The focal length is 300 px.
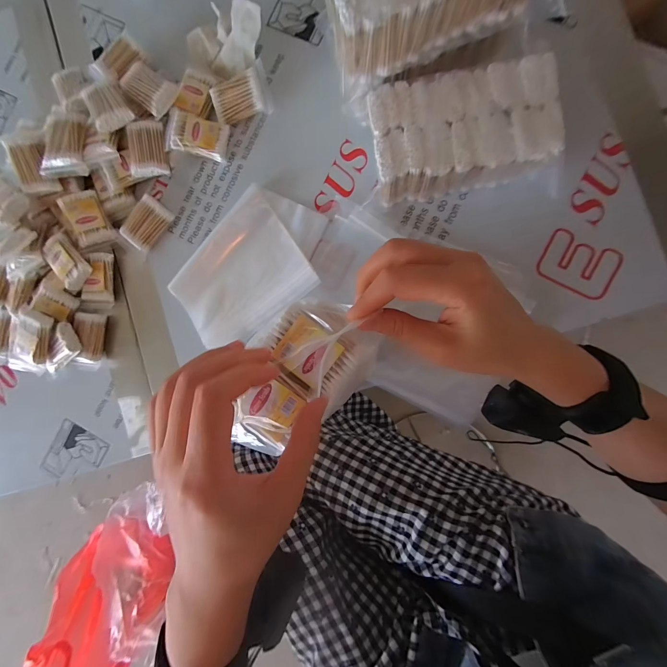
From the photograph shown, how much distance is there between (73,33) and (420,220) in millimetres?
654

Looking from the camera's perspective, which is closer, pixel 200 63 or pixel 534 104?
pixel 534 104

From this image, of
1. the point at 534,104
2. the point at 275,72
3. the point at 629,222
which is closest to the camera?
the point at 534,104

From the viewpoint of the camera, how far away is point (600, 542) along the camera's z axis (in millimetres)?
331

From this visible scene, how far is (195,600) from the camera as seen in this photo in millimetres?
168

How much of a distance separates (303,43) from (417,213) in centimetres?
31.3

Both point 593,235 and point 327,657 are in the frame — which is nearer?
point 327,657

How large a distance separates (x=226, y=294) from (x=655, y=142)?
0.631m

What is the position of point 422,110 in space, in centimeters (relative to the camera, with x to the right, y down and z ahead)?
(10.5, -26.3, 35.6)

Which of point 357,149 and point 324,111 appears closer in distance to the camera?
point 357,149

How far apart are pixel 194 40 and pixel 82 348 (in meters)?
0.494

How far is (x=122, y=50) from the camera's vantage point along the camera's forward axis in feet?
1.457

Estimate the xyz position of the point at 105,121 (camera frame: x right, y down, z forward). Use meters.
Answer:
(-0.320, -0.297, 0.425)

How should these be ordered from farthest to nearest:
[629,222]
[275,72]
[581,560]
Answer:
[275,72]
[629,222]
[581,560]

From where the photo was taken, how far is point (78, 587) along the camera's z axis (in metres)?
0.854

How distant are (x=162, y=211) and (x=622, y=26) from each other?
68.0 cm

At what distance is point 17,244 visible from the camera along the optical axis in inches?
17.58

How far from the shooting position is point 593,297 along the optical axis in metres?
0.400

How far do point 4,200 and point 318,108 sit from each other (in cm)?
48.5

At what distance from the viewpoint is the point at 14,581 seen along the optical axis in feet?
3.518

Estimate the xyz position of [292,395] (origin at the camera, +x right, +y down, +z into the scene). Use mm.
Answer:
(-30, 46, 224)

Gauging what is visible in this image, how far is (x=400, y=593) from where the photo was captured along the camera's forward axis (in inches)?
14.21

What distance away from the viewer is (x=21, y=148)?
42.5cm
